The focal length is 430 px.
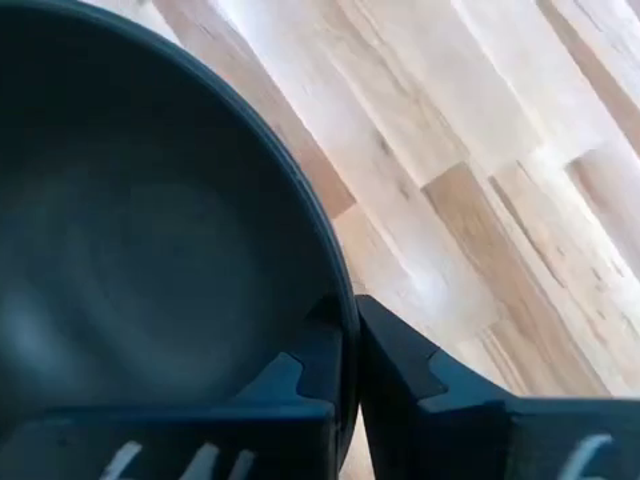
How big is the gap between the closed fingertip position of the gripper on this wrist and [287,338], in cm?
3.1

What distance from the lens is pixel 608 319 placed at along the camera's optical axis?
0.327m

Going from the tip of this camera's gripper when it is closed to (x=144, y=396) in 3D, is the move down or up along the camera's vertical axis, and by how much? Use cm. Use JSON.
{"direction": "down", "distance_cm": 3.5}

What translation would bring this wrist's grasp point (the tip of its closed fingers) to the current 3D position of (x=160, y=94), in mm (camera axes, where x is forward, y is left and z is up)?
(1, 49, 56)

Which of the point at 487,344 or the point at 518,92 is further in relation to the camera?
the point at 487,344

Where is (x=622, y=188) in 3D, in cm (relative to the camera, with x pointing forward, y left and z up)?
(31.2, -21.5, 3.6)

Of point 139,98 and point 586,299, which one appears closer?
point 139,98

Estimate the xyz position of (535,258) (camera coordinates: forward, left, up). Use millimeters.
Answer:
(329, -161, -14)

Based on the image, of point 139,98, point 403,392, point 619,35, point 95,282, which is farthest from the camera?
point 619,35

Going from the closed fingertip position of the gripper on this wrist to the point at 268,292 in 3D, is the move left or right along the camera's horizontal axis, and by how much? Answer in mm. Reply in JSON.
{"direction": "left", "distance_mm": 24}

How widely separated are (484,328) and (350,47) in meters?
0.240

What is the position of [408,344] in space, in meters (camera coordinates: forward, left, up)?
(0.078, -0.016, -0.019)

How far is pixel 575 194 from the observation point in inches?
12.52

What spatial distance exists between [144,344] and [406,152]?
9.72 inches

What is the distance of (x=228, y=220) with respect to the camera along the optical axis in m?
0.132

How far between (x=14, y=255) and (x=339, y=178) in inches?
9.50

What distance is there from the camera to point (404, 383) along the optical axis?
0.064 meters

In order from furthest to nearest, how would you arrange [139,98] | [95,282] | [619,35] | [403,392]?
1. [619,35]
2. [95,282]
3. [139,98]
4. [403,392]

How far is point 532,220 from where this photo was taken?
326 millimetres

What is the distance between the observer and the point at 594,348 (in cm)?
33.2

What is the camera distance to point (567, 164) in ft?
1.037

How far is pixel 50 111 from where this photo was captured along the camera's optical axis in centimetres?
11.8

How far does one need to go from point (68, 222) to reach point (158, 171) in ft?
0.122

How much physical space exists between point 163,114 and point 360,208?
0.242 meters

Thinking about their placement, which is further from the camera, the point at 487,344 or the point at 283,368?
the point at 487,344

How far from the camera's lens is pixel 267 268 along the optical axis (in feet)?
0.433

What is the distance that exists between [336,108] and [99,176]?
234 mm
